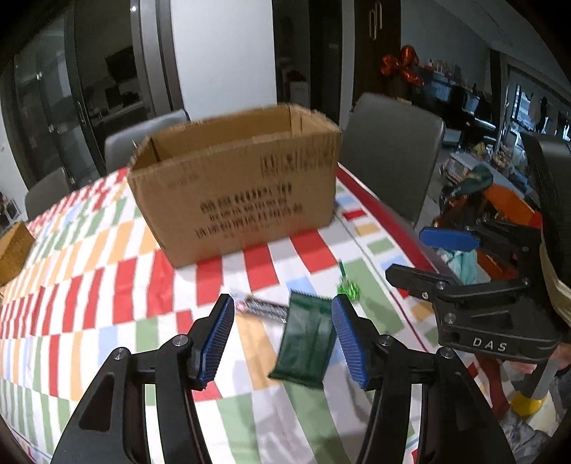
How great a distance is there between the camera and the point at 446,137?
7.304 ft

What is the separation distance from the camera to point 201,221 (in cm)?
23.5

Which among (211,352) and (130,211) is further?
(130,211)

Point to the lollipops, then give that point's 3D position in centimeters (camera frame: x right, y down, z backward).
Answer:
(348, 287), at (7.1, 4.9, -22.7)

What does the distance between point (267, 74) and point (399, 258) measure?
54.06 inches

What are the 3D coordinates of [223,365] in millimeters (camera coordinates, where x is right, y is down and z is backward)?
(-61, 126, -195)

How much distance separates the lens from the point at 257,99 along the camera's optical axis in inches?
46.95

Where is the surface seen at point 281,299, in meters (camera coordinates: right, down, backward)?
(-0.002, 0.066, -0.246)

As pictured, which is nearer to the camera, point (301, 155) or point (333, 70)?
point (301, 155)

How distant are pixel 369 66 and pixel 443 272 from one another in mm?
2589

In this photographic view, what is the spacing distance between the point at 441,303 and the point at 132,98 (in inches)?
155.92

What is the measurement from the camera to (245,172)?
21.0 centimetres

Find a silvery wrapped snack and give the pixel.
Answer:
(262,308)

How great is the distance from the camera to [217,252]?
28.0 cm

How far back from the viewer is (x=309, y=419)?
154 mm

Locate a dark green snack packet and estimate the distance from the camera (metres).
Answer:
[305, 343], 0.188 metres

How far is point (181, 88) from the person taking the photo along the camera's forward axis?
97.5 cm

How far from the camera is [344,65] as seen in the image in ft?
6.181

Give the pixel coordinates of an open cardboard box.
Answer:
(236,189)

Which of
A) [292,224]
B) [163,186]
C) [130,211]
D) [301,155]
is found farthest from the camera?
[130,211]

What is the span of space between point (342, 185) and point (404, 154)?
38.6 centimetres
